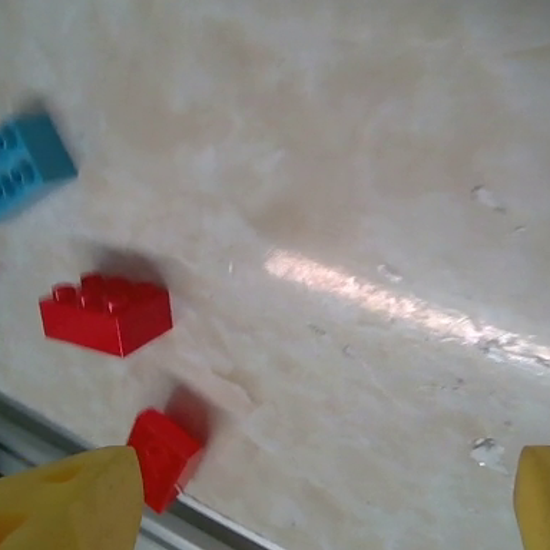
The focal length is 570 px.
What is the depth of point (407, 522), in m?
0.237
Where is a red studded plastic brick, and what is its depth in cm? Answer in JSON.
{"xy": [113, 315], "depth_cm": 23.1}
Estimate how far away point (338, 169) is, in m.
0.200
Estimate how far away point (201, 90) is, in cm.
21.5
